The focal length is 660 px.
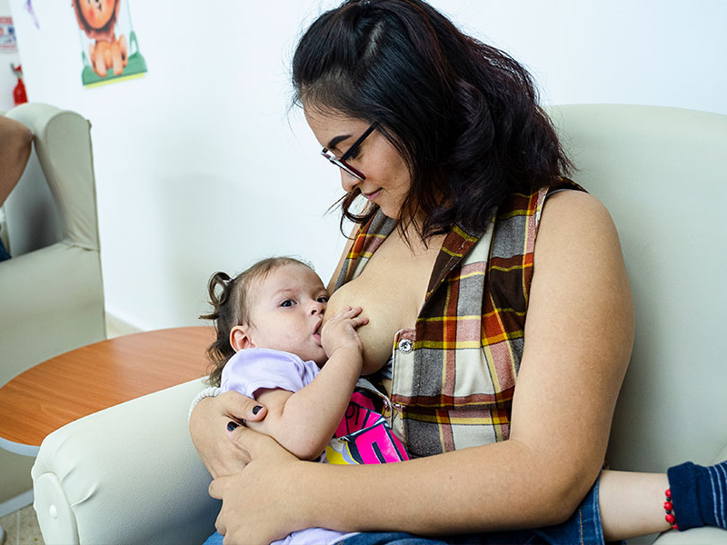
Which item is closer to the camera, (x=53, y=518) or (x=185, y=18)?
(x=53, y=518)

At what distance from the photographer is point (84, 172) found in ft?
7.87

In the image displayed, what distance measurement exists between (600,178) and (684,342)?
31cm

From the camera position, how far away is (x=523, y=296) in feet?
3.13

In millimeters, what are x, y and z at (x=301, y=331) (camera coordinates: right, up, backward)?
(-117, -110, -1235)

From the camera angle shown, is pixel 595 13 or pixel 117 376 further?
pixel 117 376

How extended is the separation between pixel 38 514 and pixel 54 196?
1480mm

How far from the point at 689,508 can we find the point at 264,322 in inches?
30.0

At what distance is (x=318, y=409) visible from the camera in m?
1.01

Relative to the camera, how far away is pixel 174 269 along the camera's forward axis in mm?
3169

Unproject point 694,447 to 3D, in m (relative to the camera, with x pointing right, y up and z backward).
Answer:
(0.52, -0.28, -1.03)

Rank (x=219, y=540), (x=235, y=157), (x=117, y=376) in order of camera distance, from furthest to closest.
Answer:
(x=235, y=157), (x=117, y=376), (x=219, y=540)

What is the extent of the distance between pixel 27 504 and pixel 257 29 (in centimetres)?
183

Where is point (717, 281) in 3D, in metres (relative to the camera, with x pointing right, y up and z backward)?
(0.54, -0.01, -0.99)

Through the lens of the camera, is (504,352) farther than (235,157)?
No

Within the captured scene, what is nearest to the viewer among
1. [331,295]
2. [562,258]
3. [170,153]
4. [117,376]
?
[562,258]

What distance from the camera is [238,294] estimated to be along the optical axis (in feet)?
4.36

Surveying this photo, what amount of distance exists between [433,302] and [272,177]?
139 cm

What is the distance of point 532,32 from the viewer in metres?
1.47

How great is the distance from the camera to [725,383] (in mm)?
995

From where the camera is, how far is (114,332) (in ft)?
12.7

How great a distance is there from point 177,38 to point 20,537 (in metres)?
1.88

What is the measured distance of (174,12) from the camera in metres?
2.58
